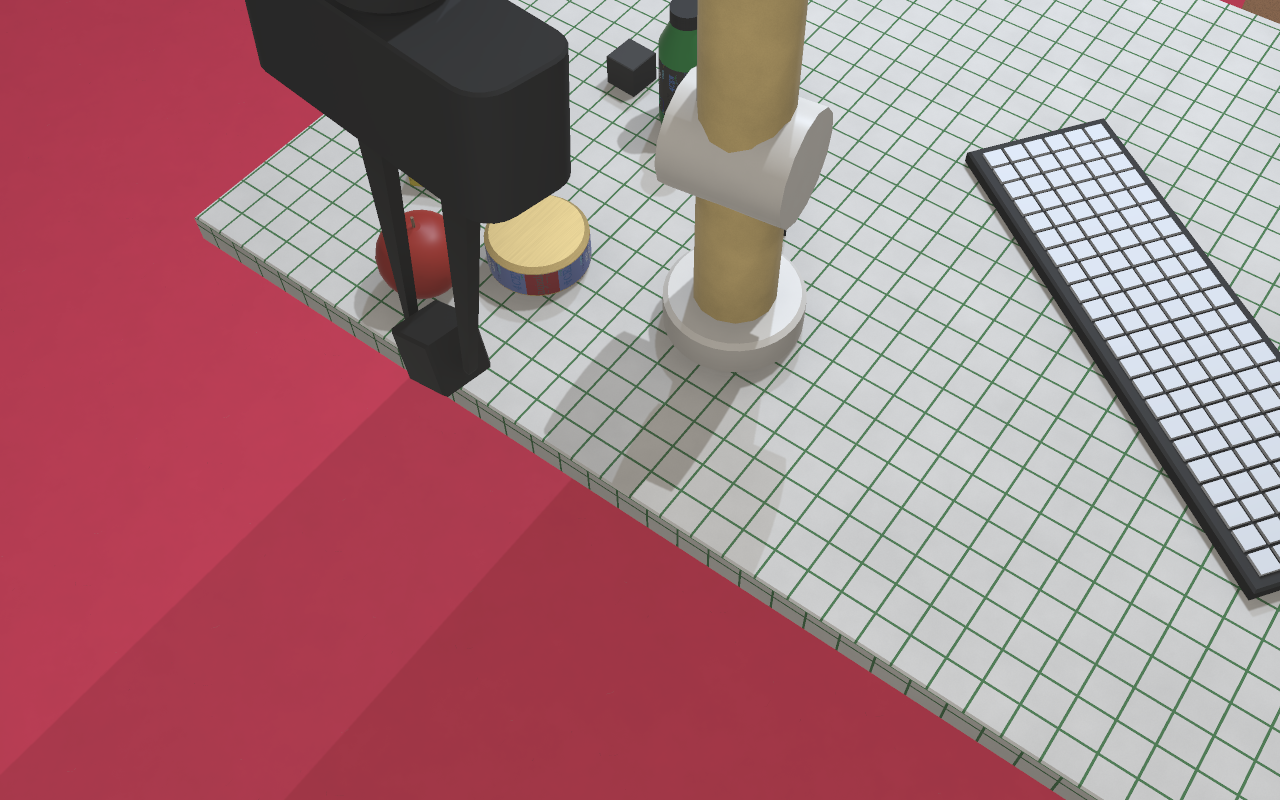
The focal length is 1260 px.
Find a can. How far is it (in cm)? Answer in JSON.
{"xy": [540, 248], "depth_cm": 99.7}
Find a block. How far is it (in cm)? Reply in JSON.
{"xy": [631, 67], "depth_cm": 111.8}
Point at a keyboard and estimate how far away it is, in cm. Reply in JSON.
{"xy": [1154, 329], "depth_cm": 96.3}
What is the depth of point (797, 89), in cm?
78.9
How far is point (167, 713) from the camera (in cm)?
174.7
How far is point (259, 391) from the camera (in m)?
2.050
